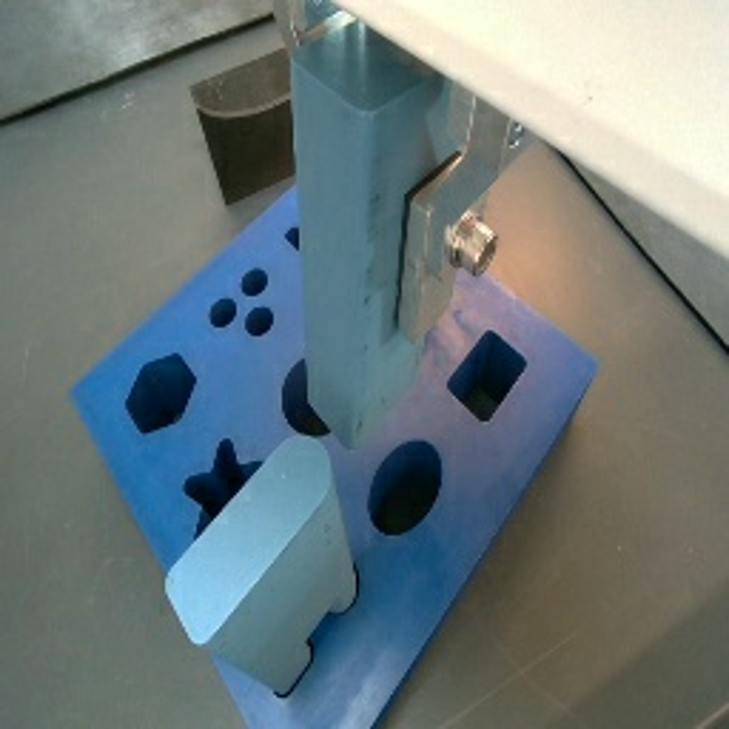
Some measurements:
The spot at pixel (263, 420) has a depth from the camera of 258 millimetres.
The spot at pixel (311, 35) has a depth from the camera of 111 millimetres.
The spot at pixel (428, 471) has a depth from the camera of 263 millimetres.
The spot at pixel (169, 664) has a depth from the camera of 253 millimetres.
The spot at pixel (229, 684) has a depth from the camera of 201 millimetres.
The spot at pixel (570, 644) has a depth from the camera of 241 millimetres.
